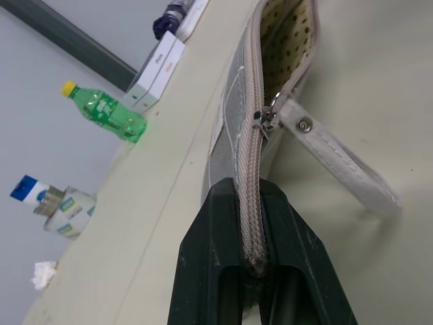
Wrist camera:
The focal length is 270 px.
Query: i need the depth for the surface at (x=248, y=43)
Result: 10.4 cm
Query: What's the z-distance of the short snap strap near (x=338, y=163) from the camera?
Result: 8.7 cm
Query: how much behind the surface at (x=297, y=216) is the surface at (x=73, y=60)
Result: 82.3 cm
